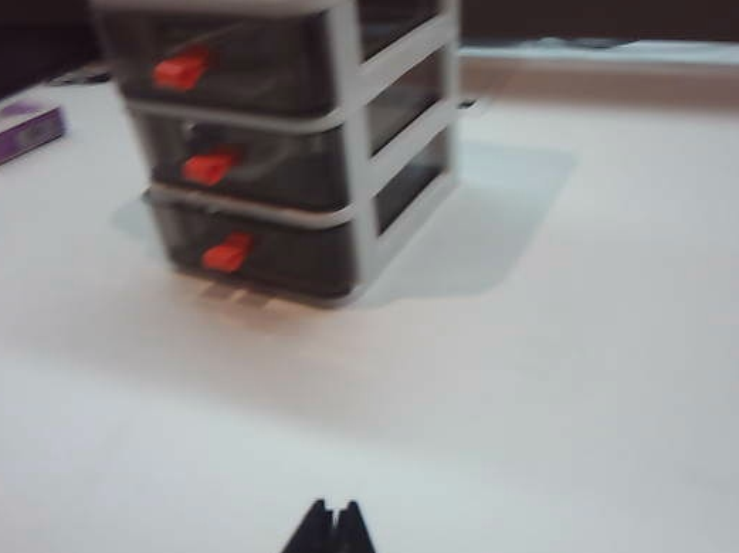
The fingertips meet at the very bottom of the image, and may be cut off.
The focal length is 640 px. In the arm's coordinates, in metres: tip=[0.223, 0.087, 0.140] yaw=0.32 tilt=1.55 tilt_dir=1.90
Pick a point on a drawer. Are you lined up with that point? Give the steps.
Drawer: at (280, 163)
Spot straight below the gripper: below the image
Gap right in the image ≈ -0.054 m
Gap up in the image ≈ 0.223 m
Image right, in the arm's axes = (cos(yaw), sin(yaw)) = (cos(0.32), sin(0.32)) = (0.949, 0.315)
Image up, in the arm's axes = (-sin(yaw), cos(yaw)) = (-0.315, 0.949)
Move = gap right × image right + gap up × image up = -0.054 × (0.949, 0.315) + 0.223 × (-0.315, 0.949) = (-0.121, 0.195) m
Target = tip + move = (0.223, 0.087) + (-0.121, 0.195) = (0.102, 0.282) m
Distance to move = √((-0.121)² + 0.195²) = 0.229 m
Lined up (within 0.02 m)? 0.229 ≥ 0.02, so no
